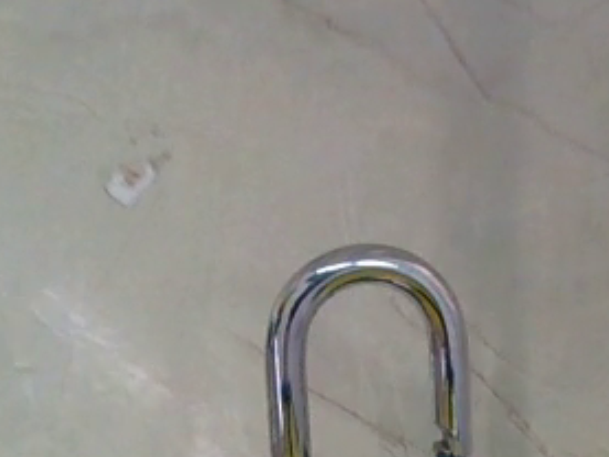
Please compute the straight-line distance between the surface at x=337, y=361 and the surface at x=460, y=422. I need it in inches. approximately 1.4 in
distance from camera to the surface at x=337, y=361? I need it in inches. approximately 4.9 in
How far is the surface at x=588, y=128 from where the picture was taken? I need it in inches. approximately 4.5 in
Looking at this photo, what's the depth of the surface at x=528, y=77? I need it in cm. approximately 11.8 cm
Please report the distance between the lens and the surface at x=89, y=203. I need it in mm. approximately 138 mm
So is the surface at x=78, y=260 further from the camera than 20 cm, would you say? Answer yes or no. no
